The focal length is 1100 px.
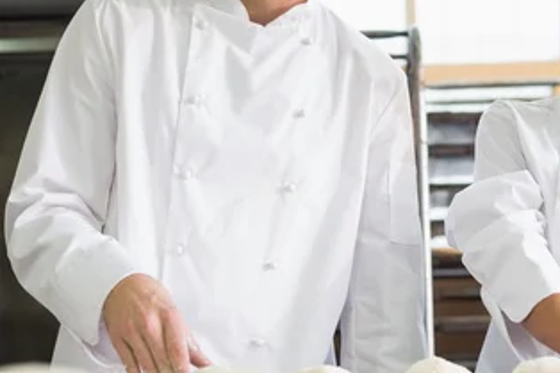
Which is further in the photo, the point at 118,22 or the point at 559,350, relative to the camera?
the point at 118,22

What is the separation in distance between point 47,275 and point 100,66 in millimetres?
390

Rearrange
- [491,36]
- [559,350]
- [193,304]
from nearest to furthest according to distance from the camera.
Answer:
1. [559,350]
2. [193,304]
3. [491,36]

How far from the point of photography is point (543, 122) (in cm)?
168

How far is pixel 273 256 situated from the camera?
5.48 feet

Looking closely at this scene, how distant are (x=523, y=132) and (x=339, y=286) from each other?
0.37m

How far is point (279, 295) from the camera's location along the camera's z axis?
167 cm

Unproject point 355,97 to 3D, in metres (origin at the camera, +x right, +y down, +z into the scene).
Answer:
(0.12, -0.15, 1.79)

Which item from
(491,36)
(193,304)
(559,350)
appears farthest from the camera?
(491,36)

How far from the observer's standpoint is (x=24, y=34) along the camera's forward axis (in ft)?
8.49

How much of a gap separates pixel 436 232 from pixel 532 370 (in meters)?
3.57

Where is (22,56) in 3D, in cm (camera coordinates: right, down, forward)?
(-60, -30, 261)

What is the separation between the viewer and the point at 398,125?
5.85 feet

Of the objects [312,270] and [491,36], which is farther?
[491,36]

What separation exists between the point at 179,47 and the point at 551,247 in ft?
2.20

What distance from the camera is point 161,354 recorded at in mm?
1295

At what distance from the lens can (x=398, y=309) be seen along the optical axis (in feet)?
5.62

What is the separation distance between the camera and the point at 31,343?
2.55 meters

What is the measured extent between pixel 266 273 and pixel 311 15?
453mm

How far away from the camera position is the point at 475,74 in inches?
210

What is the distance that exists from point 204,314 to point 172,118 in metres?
0.31

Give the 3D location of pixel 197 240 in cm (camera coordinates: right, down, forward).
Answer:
(-12, 8, 166)

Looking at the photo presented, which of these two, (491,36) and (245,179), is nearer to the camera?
(245,179)
